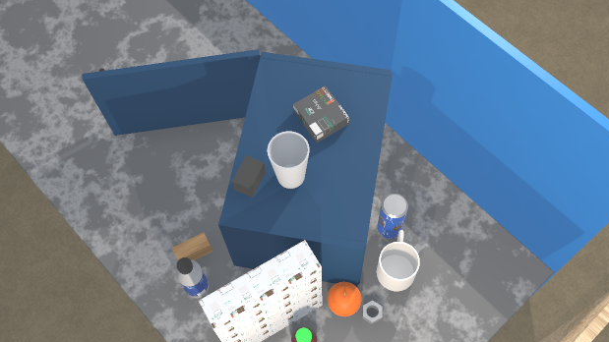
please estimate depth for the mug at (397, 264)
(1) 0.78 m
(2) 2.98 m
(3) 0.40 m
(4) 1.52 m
(4) 1.52 m
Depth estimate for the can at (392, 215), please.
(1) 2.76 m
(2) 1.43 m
(2) 1.43 m
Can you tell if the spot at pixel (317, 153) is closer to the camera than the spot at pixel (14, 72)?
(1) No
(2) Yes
(2) Yes
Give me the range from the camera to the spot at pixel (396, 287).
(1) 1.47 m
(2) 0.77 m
(1) 1.47 m
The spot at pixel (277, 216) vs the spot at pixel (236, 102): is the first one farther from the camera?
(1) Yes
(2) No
(2) No
